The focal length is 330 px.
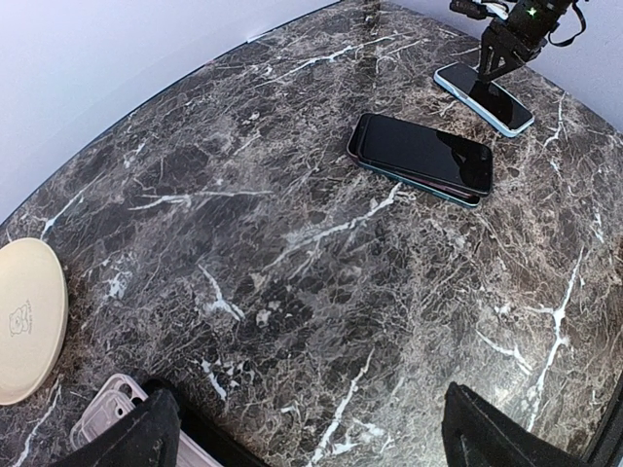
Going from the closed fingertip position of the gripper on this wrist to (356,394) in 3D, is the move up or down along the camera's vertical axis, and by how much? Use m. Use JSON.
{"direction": "down", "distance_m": 0.075}

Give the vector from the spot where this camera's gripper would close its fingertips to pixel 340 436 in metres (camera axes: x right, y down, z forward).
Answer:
(0.027, 0.106, 0.139)

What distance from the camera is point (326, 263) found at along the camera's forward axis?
30.6 centimetres

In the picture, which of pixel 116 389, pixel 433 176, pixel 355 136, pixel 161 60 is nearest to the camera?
pixel 116 389

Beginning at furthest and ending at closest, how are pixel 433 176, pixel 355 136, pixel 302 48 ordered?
1. pixel 302 48
2. pixel 355 136
3. pixel 433 176

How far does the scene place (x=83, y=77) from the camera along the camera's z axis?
36.7 cm

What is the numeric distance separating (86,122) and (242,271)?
358 millimetres

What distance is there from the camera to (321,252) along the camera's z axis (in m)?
0.31

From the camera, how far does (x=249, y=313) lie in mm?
287

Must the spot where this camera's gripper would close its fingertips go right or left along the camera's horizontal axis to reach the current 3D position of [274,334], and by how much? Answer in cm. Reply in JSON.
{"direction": "left", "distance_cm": 2.8}

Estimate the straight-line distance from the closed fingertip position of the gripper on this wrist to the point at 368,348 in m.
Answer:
0.18

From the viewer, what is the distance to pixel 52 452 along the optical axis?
219 millimetres

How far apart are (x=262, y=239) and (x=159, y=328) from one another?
5.15 inches

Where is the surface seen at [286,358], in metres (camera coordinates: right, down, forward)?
(-0.014, 0.103, 0.266)

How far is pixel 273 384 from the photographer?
256 millimetres

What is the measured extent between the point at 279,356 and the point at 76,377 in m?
0.21

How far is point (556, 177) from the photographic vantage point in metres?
0.34

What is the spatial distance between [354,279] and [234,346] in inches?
4.80

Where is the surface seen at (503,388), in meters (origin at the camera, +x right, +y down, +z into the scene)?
(0.175, 0.135, 0.235)

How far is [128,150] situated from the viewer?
0.40 metres

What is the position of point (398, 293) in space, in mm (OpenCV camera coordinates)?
(84, 52, 287)

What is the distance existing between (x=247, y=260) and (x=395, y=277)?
0.14 m

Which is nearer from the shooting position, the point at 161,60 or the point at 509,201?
the point at 509,201

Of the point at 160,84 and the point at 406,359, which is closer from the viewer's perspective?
the point at 406,359

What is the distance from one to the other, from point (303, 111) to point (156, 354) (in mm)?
327

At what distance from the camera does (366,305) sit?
0.930 ft
